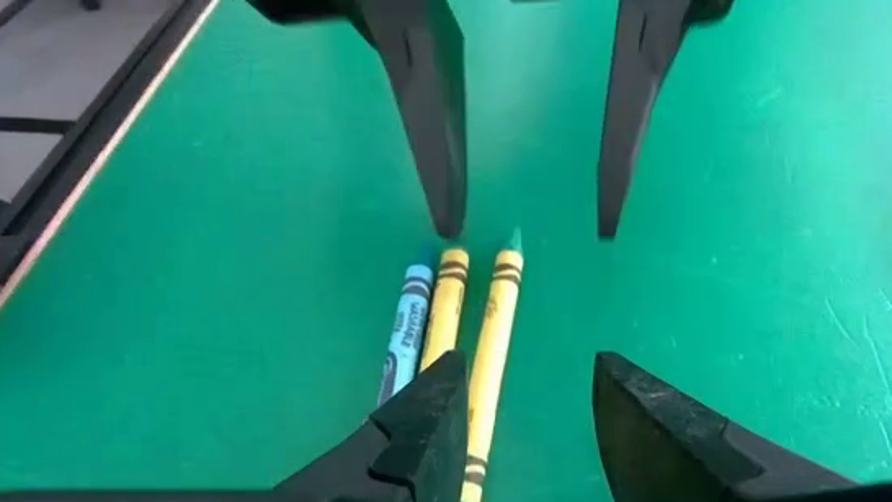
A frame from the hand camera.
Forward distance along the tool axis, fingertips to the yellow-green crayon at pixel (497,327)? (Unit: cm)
Roughly 4.3 cm.
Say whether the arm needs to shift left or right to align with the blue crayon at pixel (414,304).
I'd say left.
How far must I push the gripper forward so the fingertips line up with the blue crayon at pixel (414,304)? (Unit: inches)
1.9 in in the pointing direction.
